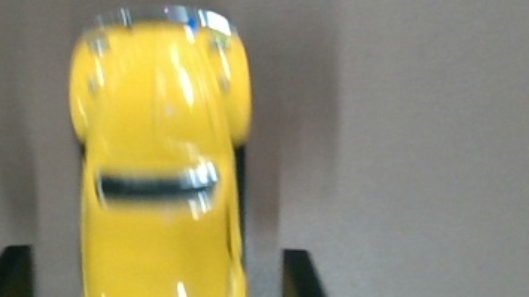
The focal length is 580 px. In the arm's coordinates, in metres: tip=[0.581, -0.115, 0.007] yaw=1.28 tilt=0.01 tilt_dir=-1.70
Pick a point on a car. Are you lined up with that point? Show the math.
Car: pixel (161, 226)
Going straight down, the gripper lands at: (160, 273)
Gap right in the picture ≈ 0.002 m
Gap up in the picture ≈ 0.028 m
Picture right, in the arm's axes = (cos(yaw), sin(yaw)) = (cos(1.28), sin(1.28)) = (0.287, 0.958)
Picture up, in the arm's axes = (-sin(yaw), cos(yaw)) = (-0.958, 0.287)
Move = gap right × picture right + gap up × picture up = 0.002 × (0.287, 0.958) + 0.028 × (-0.958, 0.287) = (-0.026, 0.010) m
New position = tip + move = (0.581, -0.115) + (-0.026, 0.010) = (0.555, -0.105) m
Length of the move = √((-0.026)² + 0.010²) = 0.028 m
Lined up (within 0.02 m)? 0.028 ≥ 0.02, so no
